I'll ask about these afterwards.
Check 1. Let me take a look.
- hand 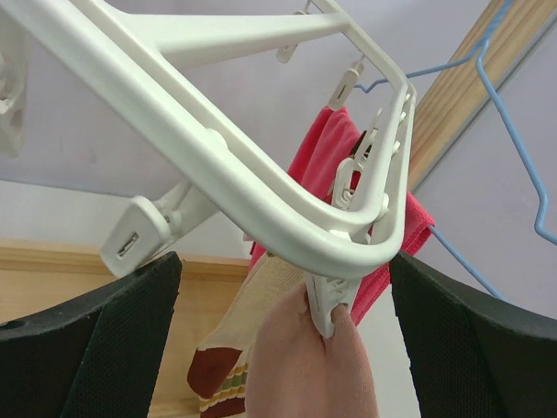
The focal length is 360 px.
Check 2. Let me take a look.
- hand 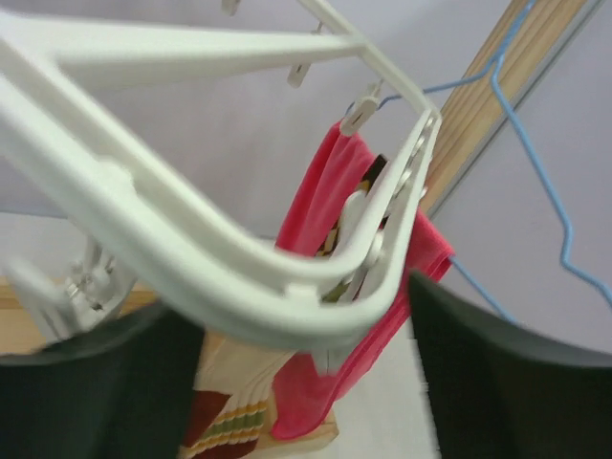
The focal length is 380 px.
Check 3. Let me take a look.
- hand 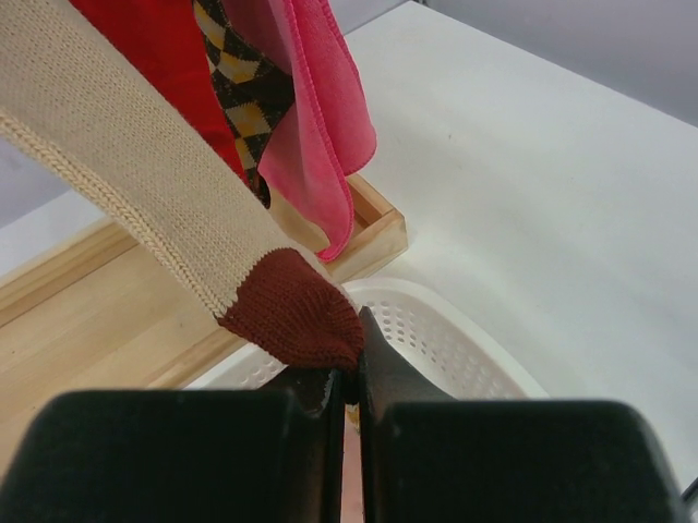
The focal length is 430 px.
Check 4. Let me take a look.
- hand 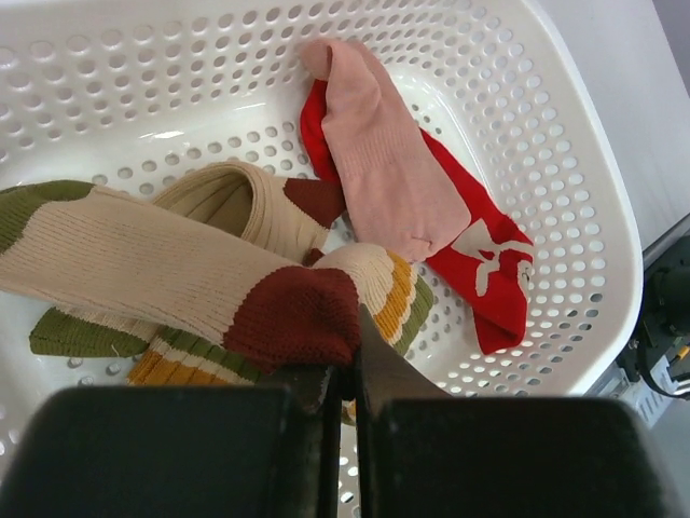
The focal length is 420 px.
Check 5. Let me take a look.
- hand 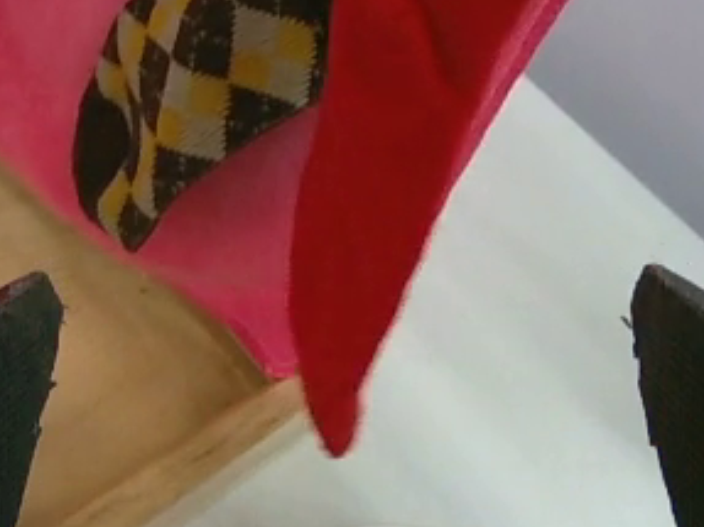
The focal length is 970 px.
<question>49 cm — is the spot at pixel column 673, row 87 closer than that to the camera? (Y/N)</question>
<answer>N</answer>
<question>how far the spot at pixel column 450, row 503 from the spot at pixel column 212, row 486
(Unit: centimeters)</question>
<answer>12.3 cm</answer>
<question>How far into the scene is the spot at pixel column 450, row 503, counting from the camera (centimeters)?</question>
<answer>43.5 cm</answer>
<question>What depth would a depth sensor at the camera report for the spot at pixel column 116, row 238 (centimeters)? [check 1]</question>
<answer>11.2 cm</answer>
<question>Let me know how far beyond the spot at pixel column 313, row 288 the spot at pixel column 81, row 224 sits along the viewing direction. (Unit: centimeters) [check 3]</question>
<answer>46.0 cm</answer>
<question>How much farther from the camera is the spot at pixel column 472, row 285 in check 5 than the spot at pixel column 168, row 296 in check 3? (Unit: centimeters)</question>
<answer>7.0 cm</answer>
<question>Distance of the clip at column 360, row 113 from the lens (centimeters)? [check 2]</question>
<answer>36.2 cm</answer>
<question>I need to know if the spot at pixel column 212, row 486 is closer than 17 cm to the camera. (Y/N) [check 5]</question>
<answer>N</answer>
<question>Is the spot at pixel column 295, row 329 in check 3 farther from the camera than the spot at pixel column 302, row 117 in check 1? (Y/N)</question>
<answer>N</answer>
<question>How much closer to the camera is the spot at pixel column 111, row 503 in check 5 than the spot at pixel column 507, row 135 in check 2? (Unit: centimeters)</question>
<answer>44.0 cm</answer>
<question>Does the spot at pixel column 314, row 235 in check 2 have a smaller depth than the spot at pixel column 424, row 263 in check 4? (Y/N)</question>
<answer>N</answer>
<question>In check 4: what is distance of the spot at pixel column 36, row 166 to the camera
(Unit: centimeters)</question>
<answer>18.7 cm</answer>
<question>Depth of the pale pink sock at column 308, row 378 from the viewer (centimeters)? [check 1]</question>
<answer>16.6 cm</answer>
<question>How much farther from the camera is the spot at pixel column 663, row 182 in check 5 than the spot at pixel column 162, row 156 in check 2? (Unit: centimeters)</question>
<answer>11.0 cm</answer>
